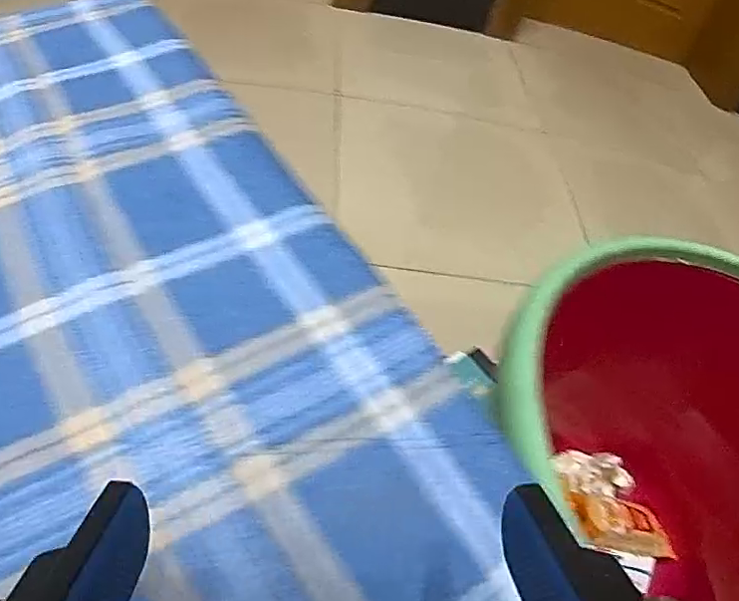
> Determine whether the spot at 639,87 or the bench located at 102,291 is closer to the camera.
The bench located at 102,291 is in front.
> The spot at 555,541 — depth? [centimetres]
9 centimetres from the camera.
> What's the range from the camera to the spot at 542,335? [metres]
The spot at 542,335 sits about 0.26 metres away.
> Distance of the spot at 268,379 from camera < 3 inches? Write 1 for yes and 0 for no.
0
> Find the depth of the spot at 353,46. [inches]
Roughly 57 inches from the viewpoint.
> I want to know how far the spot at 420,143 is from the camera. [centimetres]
The spot at 420,143 sits about 124 centimetres away.
